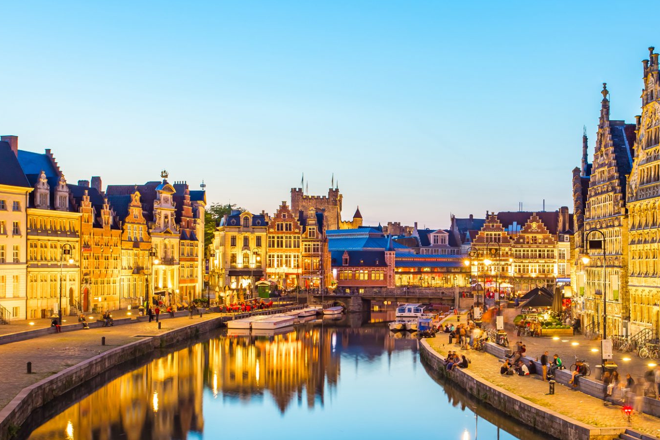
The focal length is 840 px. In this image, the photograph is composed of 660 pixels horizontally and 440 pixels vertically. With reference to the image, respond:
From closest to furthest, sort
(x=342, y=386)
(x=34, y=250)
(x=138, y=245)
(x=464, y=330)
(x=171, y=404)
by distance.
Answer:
(x=171, y=404) < (x=342, y=386) < (x=464, y=330) < (x=34, y=250) < (x=138, y=245)

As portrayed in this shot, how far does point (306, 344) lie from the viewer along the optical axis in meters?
67.3

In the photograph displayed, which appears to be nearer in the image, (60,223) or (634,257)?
(634,257)

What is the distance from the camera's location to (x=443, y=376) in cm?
4492

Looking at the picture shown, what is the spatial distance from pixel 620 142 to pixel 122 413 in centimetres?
3314

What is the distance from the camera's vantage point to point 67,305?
6813 centimetres

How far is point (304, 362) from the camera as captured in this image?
56134 mm

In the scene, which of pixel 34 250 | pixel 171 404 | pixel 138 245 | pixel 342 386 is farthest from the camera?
pixel 138 245

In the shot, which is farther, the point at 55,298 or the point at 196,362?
the point at 55,298

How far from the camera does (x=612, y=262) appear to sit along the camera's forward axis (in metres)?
46.8

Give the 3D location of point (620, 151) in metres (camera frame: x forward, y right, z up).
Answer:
(50.14, 17.58, 4.16)

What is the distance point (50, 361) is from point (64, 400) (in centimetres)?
433

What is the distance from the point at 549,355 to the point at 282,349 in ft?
87.8

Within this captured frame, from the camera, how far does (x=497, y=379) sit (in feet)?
120

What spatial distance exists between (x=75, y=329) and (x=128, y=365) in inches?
464

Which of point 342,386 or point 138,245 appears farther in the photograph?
point 138,245

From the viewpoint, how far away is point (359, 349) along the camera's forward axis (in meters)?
64.1

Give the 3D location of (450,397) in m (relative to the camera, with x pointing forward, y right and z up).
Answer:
(40.05, 5.80, -8.59)

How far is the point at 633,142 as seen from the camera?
50735mm

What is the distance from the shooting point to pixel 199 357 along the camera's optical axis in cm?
5544

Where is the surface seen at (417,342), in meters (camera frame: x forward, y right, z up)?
(69.47, 7.27, -10.19)

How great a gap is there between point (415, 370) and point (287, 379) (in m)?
8.35

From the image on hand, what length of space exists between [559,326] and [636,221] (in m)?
13.4
